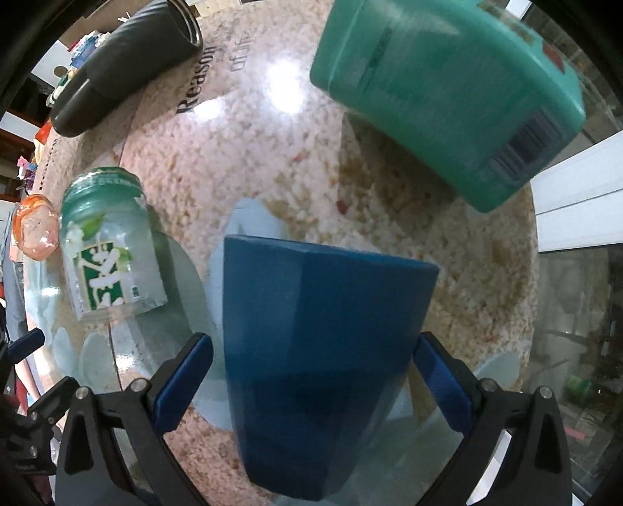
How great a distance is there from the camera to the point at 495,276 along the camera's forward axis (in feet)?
0.39

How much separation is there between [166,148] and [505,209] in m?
0.24

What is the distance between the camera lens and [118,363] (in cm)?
13.6

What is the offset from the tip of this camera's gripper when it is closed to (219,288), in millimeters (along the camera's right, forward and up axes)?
(-56, 1, 23)

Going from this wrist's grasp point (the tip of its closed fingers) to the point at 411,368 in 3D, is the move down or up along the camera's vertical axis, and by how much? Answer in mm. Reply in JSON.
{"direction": "down", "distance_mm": 24}

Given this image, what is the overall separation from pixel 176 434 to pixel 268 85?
27.3 centimetres

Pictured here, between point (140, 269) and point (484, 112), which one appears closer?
point (484, 112)

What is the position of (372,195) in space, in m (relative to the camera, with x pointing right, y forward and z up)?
(0.032, 0.125, 0.038)

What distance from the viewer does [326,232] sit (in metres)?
0.13

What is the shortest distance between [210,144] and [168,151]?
1.49 inches

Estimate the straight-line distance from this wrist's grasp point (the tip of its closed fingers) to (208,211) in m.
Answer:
0.09

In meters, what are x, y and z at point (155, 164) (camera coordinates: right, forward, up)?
(-0.116, 0.135, 0.074)

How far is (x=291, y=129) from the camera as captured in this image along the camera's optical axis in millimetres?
128

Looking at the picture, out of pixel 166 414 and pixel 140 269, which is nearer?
pixel 166 414

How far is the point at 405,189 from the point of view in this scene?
0.405 feet

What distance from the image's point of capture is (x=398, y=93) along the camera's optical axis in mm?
62

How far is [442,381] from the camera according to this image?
0.08 m

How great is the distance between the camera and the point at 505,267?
0.12 m

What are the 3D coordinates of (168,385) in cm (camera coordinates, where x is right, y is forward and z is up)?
(-5.4, 6.9, -4.5)

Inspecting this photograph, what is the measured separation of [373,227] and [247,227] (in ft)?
0.23

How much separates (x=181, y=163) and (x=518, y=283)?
9.53 inches

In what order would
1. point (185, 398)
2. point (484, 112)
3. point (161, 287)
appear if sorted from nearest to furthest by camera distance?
point (484, 112) → point (185, 398) → point (161, 287)

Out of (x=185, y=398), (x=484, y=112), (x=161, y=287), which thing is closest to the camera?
(x=484, y=112)

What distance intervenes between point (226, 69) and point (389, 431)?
0.949 feet

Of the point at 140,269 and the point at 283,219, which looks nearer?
the point at 140,269

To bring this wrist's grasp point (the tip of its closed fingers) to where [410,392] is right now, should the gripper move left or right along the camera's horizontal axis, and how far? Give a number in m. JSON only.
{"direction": "right", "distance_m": 0.057}

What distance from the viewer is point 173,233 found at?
133 mm
